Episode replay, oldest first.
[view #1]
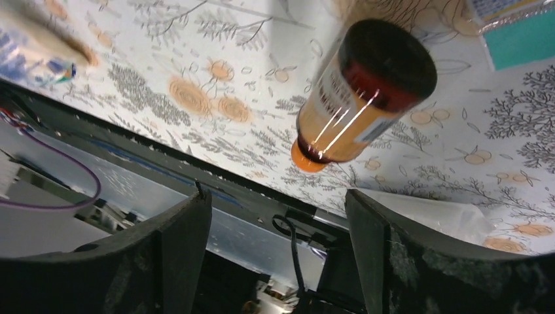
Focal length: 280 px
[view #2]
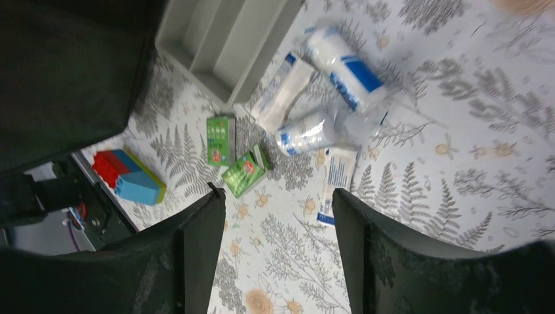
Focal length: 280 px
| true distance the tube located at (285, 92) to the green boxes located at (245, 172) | 4 inches |
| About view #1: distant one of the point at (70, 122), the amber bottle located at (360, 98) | the point at (70, 122) |
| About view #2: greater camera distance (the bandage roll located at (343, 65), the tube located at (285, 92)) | the tube |
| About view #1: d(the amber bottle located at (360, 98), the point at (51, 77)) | 11 inches |
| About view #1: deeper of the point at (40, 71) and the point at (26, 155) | the point at (26, 155) |
